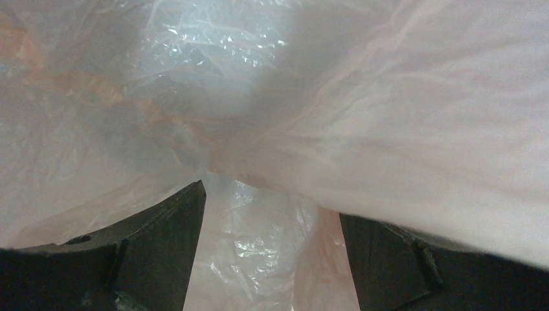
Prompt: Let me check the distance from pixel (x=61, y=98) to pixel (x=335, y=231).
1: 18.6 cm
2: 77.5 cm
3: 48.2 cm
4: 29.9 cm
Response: 1

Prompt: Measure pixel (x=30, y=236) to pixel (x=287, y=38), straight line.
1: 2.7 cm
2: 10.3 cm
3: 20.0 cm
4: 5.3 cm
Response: 3

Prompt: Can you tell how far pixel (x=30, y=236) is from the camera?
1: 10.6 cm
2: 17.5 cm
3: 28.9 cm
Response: 2

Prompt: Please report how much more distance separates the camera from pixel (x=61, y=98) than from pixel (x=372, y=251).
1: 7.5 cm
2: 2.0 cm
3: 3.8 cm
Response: 1

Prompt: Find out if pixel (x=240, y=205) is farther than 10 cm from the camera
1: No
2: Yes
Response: 2

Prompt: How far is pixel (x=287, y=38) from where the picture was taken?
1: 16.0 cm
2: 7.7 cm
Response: 1

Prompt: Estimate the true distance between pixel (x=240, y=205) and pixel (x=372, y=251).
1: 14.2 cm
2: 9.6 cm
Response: 2

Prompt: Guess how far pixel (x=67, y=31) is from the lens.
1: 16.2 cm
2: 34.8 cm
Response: 1

